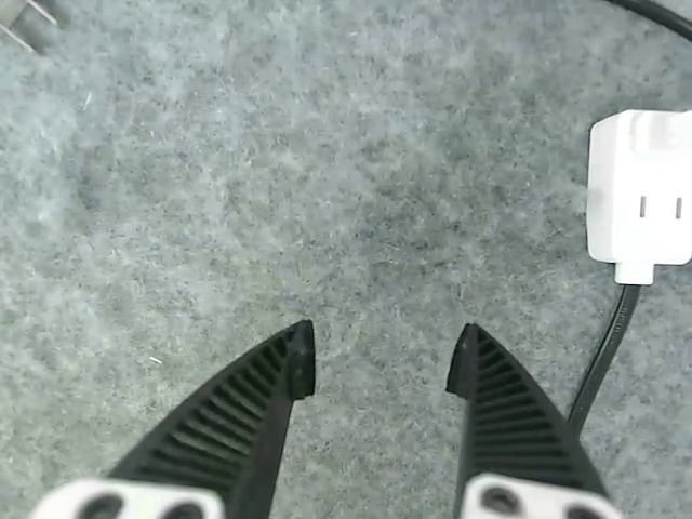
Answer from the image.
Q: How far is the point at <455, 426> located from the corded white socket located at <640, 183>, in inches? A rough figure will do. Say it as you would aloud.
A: four inches
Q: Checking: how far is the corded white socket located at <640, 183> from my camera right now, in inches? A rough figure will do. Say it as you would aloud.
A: six inches
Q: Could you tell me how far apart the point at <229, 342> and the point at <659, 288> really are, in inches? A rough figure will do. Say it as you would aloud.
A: six inches
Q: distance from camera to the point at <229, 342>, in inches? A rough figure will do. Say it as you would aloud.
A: seven inches
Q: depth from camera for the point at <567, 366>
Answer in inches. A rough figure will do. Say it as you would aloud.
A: seven inches
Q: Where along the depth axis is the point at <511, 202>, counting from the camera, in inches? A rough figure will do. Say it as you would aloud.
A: seven inches
